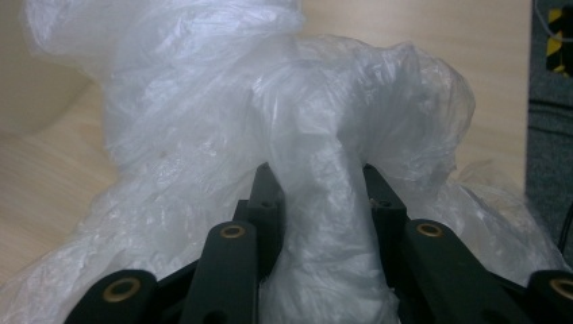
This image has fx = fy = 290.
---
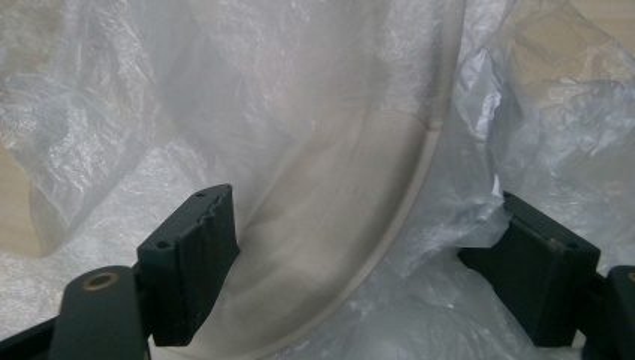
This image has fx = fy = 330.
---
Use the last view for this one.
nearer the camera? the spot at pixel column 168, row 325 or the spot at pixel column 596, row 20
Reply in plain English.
The closer one is the spot at pixel column 168, row 325.
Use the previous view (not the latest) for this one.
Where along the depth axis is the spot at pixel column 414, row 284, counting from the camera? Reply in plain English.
Its depth is about 63 mm.
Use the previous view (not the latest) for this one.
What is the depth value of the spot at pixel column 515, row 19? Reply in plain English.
It's about 216 mm away.
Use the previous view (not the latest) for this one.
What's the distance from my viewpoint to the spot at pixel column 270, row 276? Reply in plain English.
That's 78 mm.
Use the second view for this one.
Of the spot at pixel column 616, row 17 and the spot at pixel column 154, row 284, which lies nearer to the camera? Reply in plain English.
The spot at pixel column 154, row 284 is nearer the lens.
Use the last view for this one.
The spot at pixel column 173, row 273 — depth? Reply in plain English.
The camera is 67 mm from the spot at pixel column 173, row 273.
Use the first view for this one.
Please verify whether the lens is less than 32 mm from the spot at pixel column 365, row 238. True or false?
false
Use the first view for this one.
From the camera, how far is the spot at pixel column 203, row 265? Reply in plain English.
59 mm.
